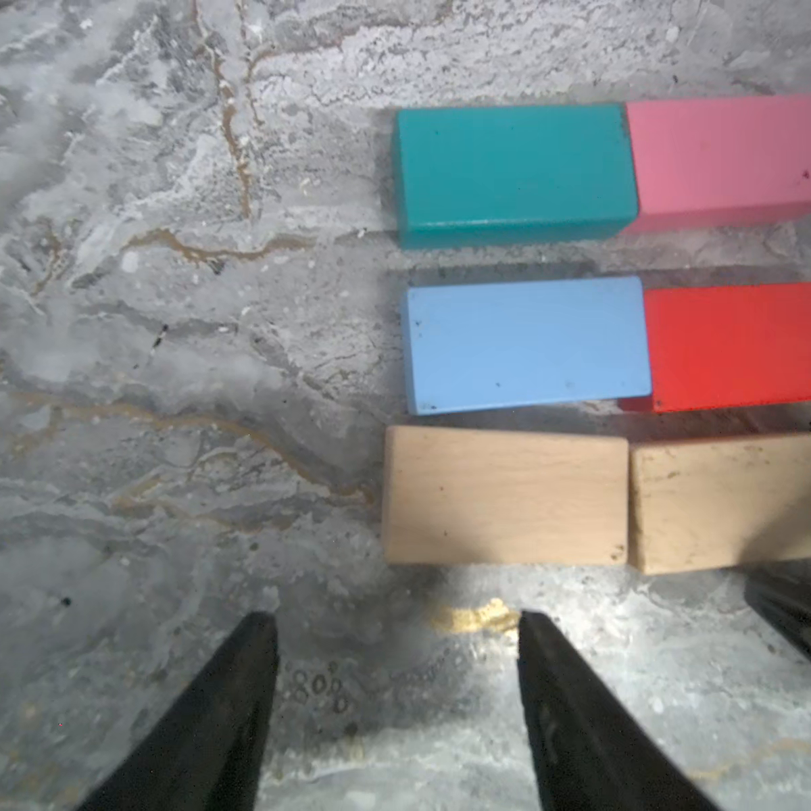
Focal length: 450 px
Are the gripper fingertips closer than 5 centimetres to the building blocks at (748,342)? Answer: No.
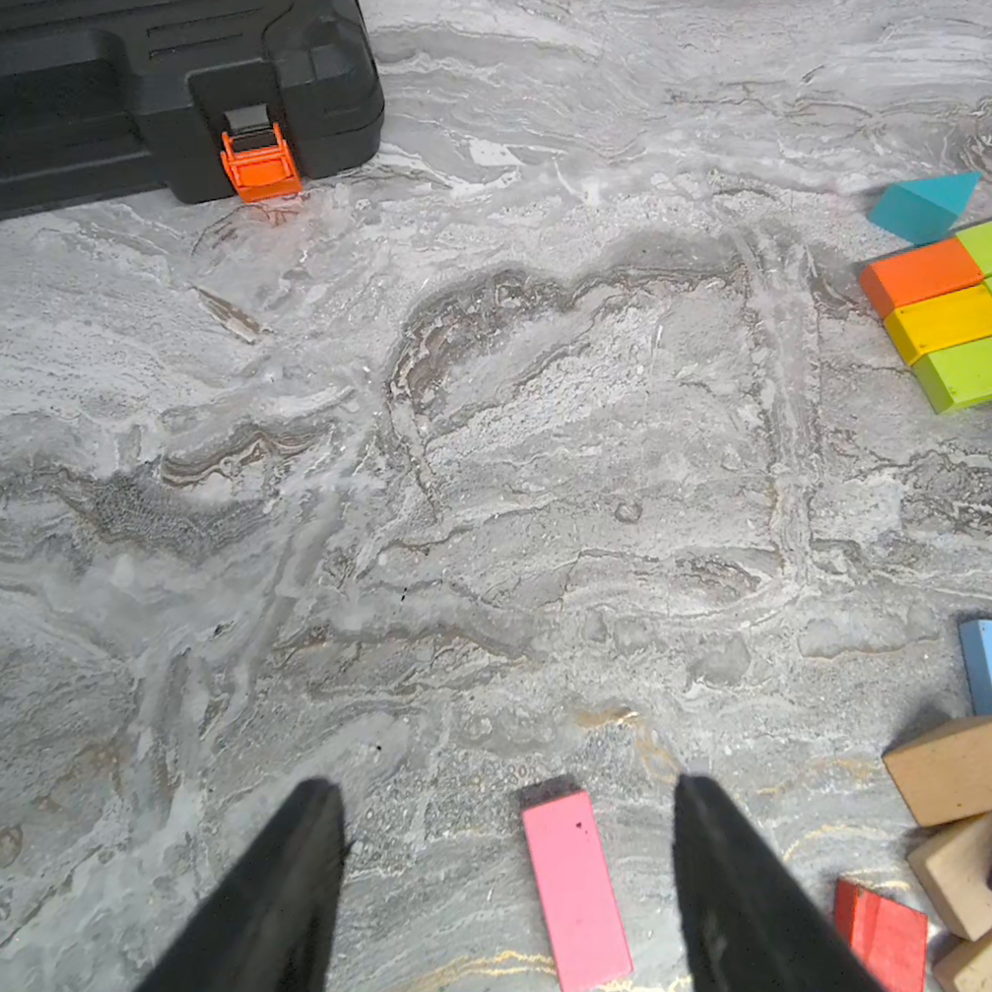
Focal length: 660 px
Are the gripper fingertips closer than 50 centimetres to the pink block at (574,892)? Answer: Yes.
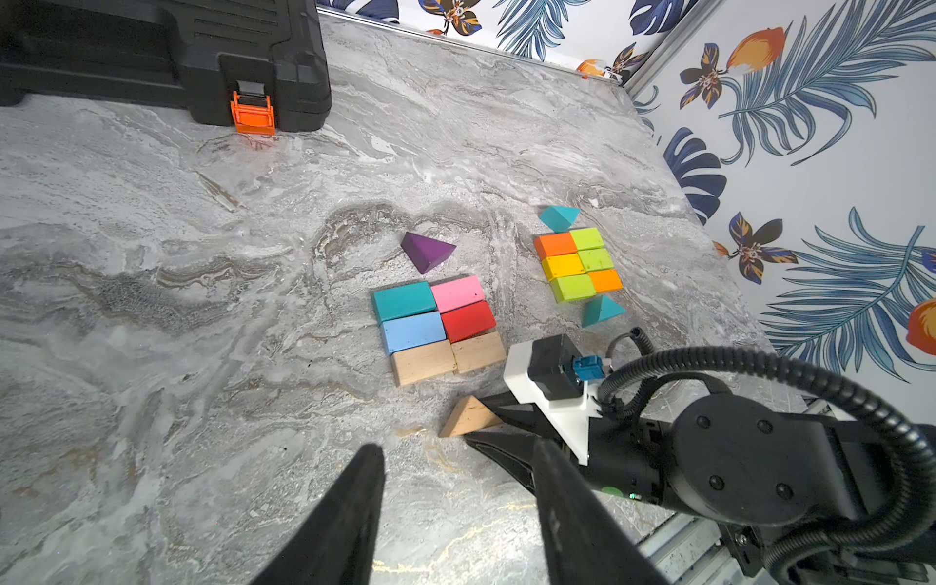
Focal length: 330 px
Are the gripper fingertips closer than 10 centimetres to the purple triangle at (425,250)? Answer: No.
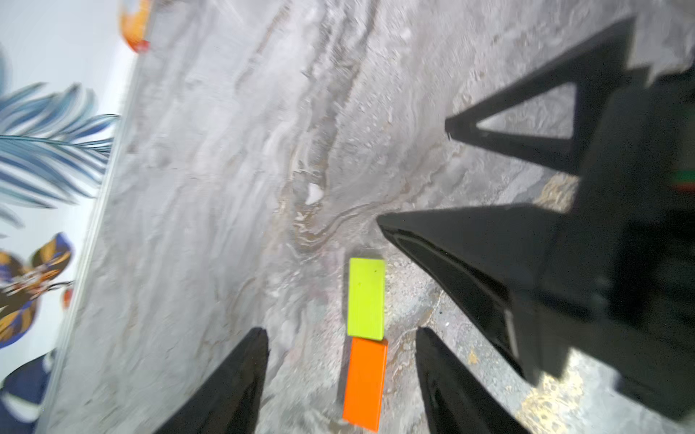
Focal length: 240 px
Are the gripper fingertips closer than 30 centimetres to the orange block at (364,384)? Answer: Yes.
